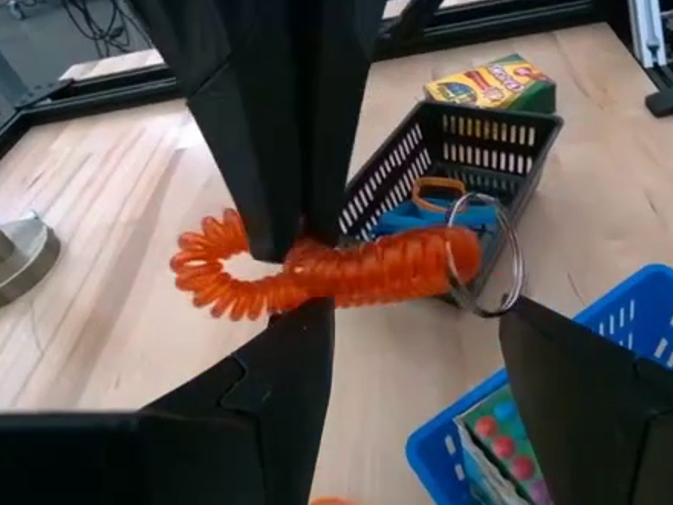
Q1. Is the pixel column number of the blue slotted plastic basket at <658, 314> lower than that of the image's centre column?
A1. No.

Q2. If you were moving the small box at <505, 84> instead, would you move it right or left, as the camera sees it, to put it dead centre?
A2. Left.

